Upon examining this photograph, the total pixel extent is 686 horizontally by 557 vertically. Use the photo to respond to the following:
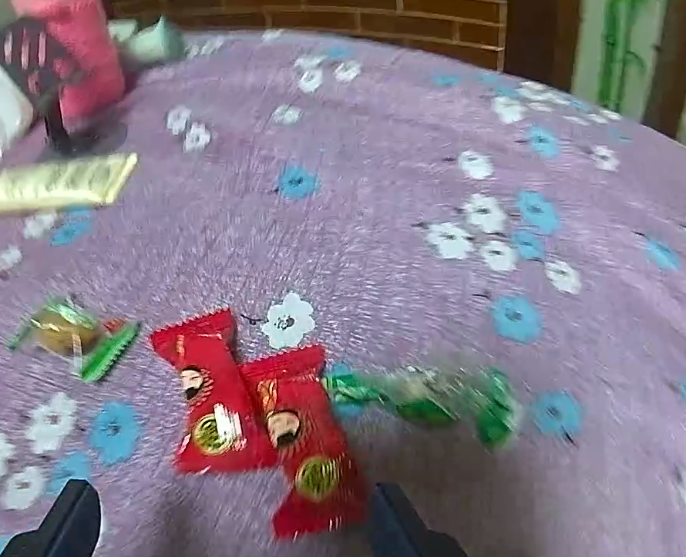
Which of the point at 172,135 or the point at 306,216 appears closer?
the point at 306,216

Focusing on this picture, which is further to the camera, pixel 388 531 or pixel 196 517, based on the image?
pixel 196 517

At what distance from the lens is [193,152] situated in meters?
0.291

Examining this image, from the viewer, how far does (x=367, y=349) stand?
0.613 ft

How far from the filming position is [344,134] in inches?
11.54

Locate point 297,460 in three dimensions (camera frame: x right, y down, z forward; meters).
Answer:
(-0.013, 0.055, 0.137)

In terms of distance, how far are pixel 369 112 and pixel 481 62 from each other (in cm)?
70.7

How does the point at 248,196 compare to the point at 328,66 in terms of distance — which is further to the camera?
the point at 328,66

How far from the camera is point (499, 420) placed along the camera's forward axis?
0.153 metres

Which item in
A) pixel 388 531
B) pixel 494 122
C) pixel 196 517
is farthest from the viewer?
pixel 494 122

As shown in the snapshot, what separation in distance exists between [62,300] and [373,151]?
0.635 ft

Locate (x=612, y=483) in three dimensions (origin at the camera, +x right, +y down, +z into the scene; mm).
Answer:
(106, 68, 145)

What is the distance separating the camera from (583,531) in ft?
0.439

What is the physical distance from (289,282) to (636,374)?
162 millimetres

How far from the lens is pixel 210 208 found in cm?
24.9

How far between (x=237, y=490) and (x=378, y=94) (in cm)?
27.3

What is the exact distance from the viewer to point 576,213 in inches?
9.57

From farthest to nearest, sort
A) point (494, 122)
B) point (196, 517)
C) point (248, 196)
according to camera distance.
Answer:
point (494, 122) → point (248, 196) → point (196, 517)

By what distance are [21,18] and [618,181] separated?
16.57 inches

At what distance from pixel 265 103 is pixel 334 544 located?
0.954 ft

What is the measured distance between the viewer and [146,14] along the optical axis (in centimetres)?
100.2

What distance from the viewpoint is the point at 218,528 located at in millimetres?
135

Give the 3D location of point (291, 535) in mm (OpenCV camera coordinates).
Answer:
(-14, 80, 133)
